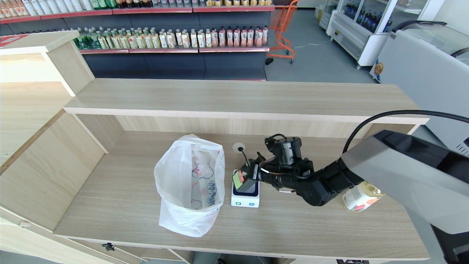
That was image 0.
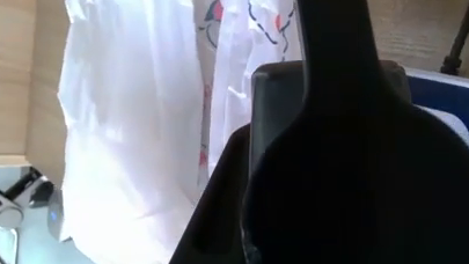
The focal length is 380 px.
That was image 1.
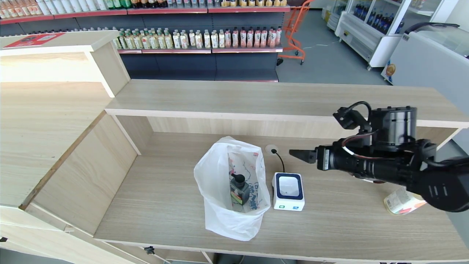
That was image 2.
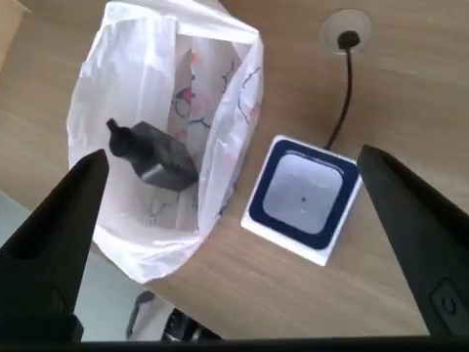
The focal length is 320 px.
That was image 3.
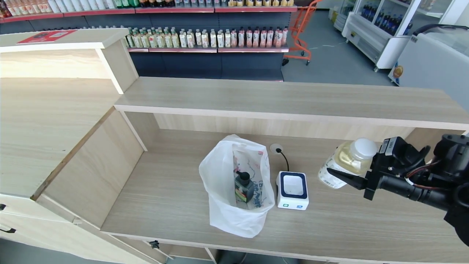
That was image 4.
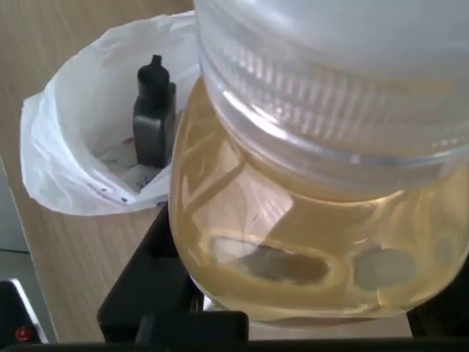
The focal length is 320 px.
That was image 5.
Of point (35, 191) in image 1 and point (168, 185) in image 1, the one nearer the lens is point (168, 185) in image 1.
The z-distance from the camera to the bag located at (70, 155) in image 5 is 12 inches.
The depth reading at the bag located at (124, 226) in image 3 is 14 inches.
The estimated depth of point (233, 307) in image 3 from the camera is 15 inches.
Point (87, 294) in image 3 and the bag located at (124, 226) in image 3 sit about 47 inches from each other.
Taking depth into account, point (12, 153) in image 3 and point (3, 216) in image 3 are 50 inches apart.
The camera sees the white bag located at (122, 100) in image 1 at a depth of 14 inches.
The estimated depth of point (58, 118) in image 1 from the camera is 22 inches.
